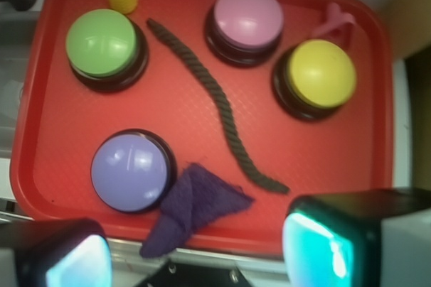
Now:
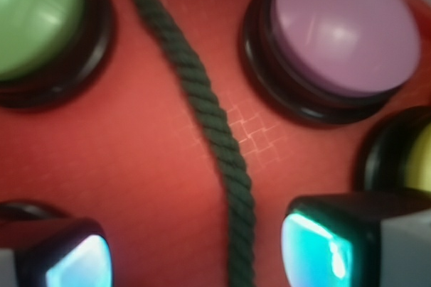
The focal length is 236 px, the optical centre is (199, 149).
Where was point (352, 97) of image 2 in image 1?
[259, 49]
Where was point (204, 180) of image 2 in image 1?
[206, 104]
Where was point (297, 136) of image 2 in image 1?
[244, 74]
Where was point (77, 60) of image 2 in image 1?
[137, 62]
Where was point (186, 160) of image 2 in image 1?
[196, 97]
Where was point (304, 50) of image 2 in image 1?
[233, 35]
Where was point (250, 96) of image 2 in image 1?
[217, 61]
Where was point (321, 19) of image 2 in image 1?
[237, 20]
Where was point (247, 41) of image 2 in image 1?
[208, 37]
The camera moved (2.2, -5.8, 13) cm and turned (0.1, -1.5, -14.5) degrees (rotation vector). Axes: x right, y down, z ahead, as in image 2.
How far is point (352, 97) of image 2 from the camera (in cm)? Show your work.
Same point in image 1: (259, 49)
Lens distortion: too large to triangulate
Depth ~ 9.8 cm
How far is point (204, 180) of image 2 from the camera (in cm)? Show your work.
Same point in image 1: (206, 104)
Lens distortion: small
Without the rotation = (206, 104) rotated by (-0.1, 1.5, 14.5) degrees = (223, 108)
Parallax in y = 108 - 180 = -72 px
Pixels from centre = 108 - 149 = -41 px
Depth = (focal length * move down - pixels from centre * move ahead) / parallax = (236 * (-5.8) - (-41) * 13) / (-72) = (-1368.8 - (-533)) / (-72) = -835.8 / (-72) = 11.6 cm
